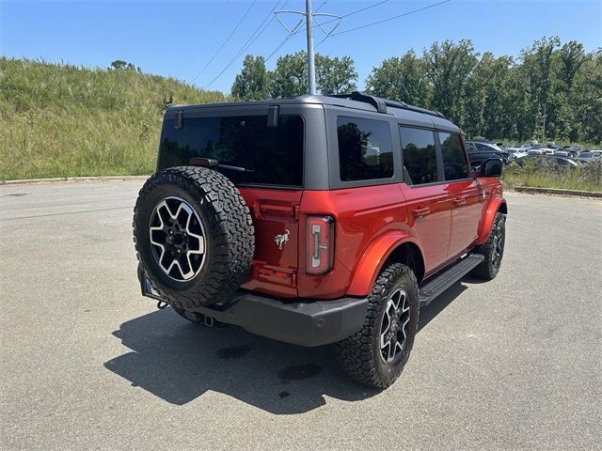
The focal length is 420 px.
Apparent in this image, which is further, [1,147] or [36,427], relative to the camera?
[1,147]

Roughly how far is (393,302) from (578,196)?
46.7 ft

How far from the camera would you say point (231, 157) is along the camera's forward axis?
3.05 metres

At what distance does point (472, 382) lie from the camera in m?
3.13

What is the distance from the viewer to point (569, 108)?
69438 millimetres

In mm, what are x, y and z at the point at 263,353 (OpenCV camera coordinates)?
(-312, 1078, 3559)

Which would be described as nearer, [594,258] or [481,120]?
[594,258]

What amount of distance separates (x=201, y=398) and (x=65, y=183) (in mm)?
16426

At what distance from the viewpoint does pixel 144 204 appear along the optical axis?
2893 mm

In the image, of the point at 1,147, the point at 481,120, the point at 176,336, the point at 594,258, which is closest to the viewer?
the point at 176,336

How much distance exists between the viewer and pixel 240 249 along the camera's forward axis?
103 inches

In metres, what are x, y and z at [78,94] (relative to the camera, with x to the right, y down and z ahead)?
(-12.43, -7.33, 23.69)

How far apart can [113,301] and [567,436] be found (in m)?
4.26

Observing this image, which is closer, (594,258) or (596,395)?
(596,395)

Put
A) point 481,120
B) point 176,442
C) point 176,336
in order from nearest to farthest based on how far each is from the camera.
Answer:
point 176,442 < point 176,336 < point 481,120

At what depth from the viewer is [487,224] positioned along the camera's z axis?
527 centimetres

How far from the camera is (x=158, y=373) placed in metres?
3.21

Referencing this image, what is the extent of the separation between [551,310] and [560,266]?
2087 millimetres

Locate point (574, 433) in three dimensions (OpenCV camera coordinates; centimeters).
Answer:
(165, 126, 256)

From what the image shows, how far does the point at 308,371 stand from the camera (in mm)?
3283

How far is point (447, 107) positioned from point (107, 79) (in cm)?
6250

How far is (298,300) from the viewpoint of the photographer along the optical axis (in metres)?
2.72

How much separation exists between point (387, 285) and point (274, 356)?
1.23 meters
